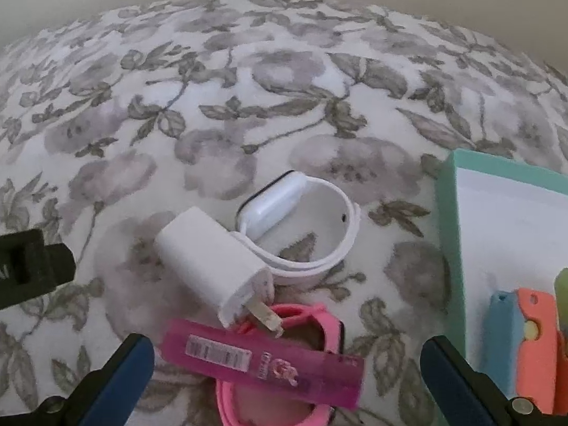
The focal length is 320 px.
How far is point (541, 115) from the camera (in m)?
0.216
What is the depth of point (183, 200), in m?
0.178
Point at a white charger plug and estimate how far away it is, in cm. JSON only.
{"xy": [213, 264], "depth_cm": 11.5}
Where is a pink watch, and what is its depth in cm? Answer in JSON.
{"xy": [315, 417], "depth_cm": 11.0}
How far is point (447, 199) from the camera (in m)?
0.153
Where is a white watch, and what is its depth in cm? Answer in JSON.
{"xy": [268, 207], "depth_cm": 13.9}
